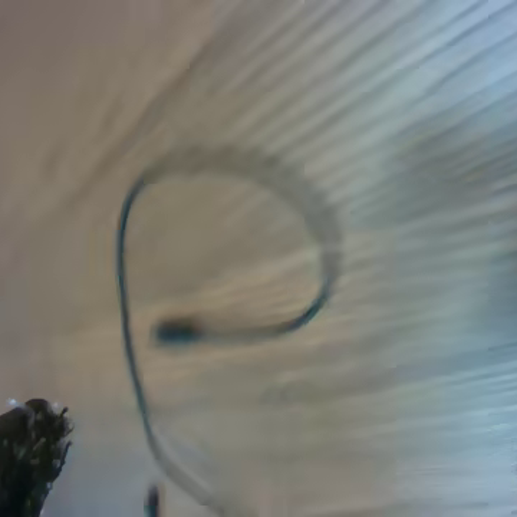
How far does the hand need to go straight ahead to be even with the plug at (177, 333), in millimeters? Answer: 194 millimeters.
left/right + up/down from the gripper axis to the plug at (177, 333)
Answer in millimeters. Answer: Left by 85 millimeters / down by 109 millimeters.
